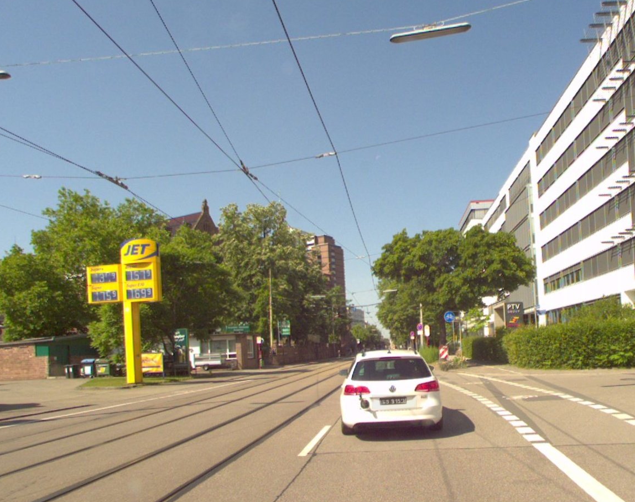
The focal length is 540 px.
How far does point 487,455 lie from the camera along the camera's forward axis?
266 inches

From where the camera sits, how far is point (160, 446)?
30.2 feet

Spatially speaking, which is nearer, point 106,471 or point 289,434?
point 106,471

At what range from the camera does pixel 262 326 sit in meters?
66.2

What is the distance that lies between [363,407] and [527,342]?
19301 mm

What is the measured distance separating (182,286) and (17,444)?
31320mm

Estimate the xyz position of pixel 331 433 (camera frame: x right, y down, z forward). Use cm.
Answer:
(27, 321, 925)

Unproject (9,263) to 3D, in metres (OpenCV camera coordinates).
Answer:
(-25.85, 1.46, 49.60)

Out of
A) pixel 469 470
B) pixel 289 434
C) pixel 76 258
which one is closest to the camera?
pixel 469 470

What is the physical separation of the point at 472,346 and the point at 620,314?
19.7 m

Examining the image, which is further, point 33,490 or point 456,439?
point 456,439

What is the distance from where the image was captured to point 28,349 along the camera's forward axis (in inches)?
1853

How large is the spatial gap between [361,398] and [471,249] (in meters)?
24.8

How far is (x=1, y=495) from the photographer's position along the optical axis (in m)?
6.38

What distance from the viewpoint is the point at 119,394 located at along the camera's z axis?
25.6 metres

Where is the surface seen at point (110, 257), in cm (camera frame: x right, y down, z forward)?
(-2040, 97, 5750)

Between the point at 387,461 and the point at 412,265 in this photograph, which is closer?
the point at 387,461

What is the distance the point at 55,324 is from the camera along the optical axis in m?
59.7

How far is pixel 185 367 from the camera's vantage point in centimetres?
3969

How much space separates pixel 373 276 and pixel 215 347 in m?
20.3

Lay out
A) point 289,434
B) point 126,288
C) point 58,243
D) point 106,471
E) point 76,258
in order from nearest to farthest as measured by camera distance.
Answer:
point 106,471 < point 289,434 < point 126,288 < point 76,258 < point 58,243

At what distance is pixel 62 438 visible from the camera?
11.2 metres

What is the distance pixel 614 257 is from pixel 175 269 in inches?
1201
